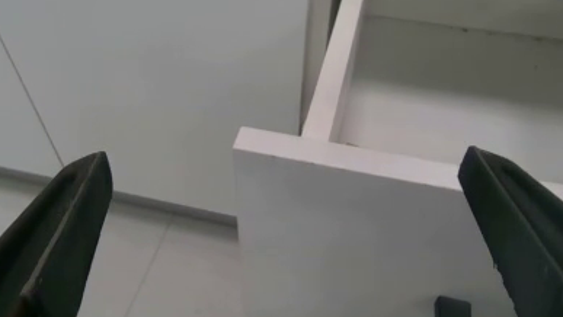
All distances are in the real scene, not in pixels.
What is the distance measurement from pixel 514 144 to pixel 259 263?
12.96 inches

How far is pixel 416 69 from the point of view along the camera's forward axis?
0.601 m

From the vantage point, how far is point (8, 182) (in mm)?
880

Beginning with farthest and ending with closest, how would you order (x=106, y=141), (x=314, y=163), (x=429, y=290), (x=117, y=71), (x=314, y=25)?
1. (x=106, y=141)
2. (x=117, y=71)
3. (x=314, y=25)
4. (x=429, y=290)
5. (x=314, y=163)

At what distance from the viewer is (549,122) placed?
547 millimetres

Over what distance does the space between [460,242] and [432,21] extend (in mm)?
466

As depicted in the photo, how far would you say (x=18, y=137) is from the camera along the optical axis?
698mm

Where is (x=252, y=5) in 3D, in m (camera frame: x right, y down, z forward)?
(-0.032, -0.150, 0.477)

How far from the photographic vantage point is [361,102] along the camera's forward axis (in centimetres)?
55.7

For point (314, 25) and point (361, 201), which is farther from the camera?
point (314, 25)

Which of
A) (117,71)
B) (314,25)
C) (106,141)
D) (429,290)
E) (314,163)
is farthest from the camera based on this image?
(106,141)

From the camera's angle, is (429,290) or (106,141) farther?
(106,141)

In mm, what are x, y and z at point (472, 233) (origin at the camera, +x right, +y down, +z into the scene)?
(102, 41, 266)

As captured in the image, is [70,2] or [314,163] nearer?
[314,163]

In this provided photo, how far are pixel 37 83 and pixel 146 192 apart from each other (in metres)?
0.218

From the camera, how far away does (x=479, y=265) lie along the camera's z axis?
0.284 m

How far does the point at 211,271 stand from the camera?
2.456 ft

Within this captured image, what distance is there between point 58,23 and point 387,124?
385 millimetres

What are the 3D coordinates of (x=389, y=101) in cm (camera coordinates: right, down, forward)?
(11.9, -6.4, 56.0)

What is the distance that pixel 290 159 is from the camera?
257 mm

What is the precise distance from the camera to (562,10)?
24.65 inches

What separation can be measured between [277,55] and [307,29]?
0.043m
